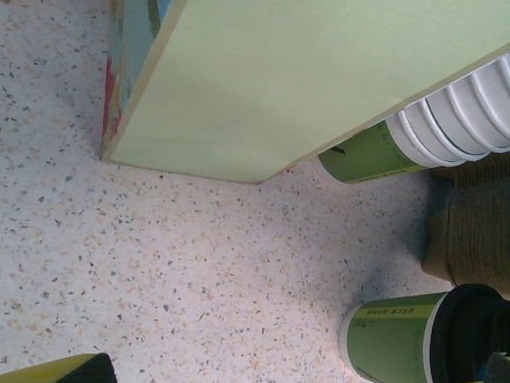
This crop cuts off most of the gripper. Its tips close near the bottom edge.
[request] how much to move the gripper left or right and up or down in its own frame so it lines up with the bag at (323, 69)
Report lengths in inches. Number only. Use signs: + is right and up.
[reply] [+0.3, +2.5]
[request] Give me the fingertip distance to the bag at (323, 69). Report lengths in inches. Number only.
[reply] 4.1
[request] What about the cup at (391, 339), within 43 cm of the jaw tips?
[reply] yes
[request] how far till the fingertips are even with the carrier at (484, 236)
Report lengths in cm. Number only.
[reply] 21.2
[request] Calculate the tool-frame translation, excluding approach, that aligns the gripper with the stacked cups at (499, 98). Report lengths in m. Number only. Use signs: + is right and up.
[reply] [+0.098, +0.048]
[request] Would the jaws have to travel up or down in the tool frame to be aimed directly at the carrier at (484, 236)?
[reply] down
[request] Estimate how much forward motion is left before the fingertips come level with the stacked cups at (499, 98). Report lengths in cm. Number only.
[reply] 13.1
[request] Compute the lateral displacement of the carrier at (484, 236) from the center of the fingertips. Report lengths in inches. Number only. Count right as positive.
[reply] +6.0
